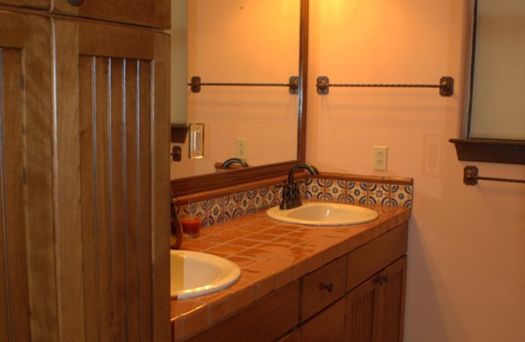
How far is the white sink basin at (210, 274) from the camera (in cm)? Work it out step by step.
Edge pixels: (169, 273), (241, 273)
Physical span ~ 18.9 cm
Span in pixels = 241 - 169 = 72 px
Focal length ~ 610 px
Distance from the camera = focal length * physical span / span in pixels = 610 * 18.9 / 72 = 160.1 cm
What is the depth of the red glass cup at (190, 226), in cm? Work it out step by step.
Edge pixels: (190, 216), (190, 237)
Physical span ~ 6.7 cm
Span in pixels = 237 - 216 = 21 px
Distance from the camera = focal length * physical span / span in pixels = 610 * 6.7 / 21 = 194.6 cm
